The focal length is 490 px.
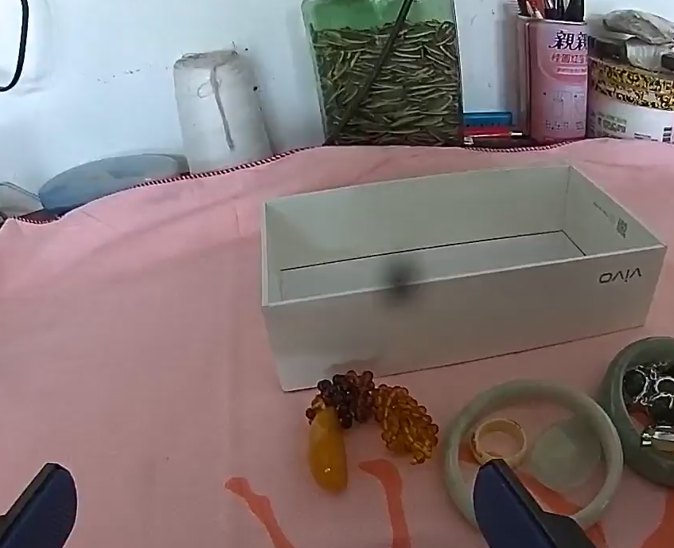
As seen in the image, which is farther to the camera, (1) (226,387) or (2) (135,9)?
(2) (135,9)

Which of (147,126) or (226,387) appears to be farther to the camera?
(147,126)

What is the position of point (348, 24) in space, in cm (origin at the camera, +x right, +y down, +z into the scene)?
(1.4, -18.9, 33.8)

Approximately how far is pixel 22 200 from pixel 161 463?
0.419m

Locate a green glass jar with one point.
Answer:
[387, 54]

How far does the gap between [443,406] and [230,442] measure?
88mm

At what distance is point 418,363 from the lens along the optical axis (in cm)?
20.7

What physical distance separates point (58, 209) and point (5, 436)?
29.2cm

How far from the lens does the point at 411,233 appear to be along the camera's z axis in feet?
0.913

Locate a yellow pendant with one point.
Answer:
(327, 452)

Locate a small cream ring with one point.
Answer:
(499, 438)

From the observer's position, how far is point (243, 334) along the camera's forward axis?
24.0 centimetres

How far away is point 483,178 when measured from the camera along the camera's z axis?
26.6 cm

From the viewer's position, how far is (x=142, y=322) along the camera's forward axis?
10.26 inches

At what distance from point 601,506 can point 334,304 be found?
0.123 metres

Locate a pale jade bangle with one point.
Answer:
(535, 452)

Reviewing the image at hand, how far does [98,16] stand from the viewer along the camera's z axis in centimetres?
36.8

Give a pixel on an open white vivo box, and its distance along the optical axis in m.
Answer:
(459, 305), 0.192 m

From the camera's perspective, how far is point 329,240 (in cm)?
27.4

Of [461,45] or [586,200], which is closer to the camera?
[586,200]

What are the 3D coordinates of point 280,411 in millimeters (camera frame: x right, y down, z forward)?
(-23, 57, 198)

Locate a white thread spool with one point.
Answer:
(216, 110)

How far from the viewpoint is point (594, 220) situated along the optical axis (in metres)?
0.250
